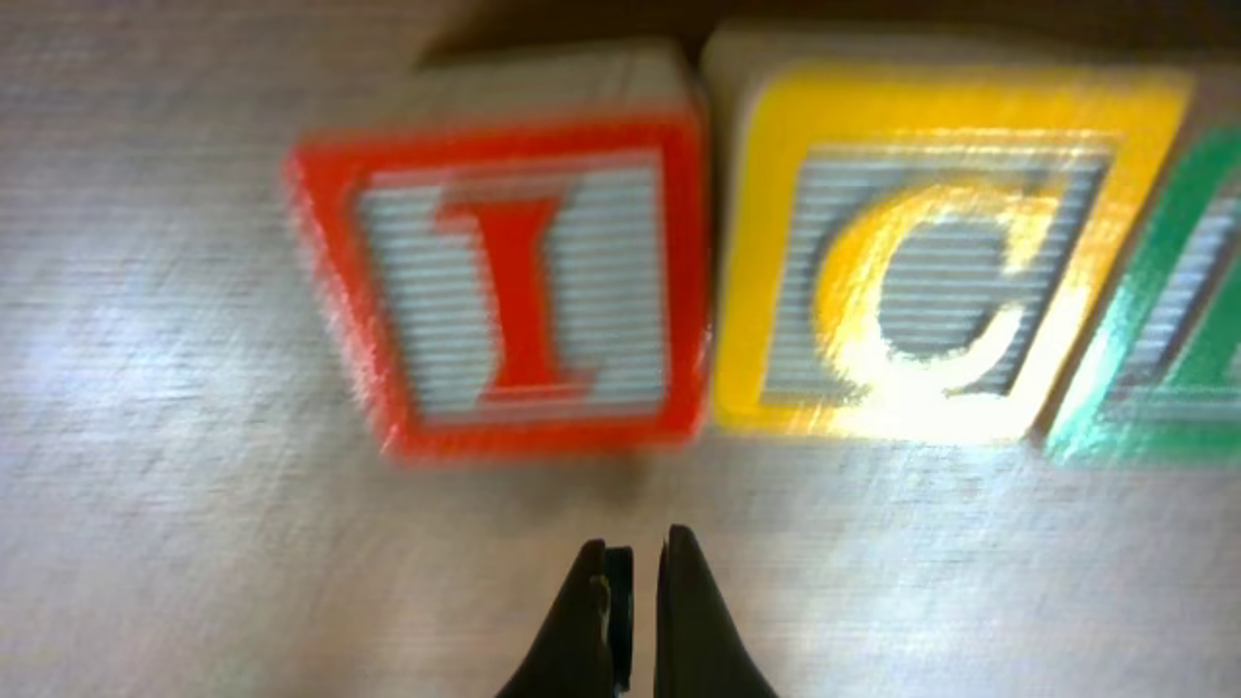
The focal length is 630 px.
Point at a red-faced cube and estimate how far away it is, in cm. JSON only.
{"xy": [507, 225], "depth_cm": 4.8}
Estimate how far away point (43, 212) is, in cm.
7.9
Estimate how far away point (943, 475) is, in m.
0.10
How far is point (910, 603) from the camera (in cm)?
11.9
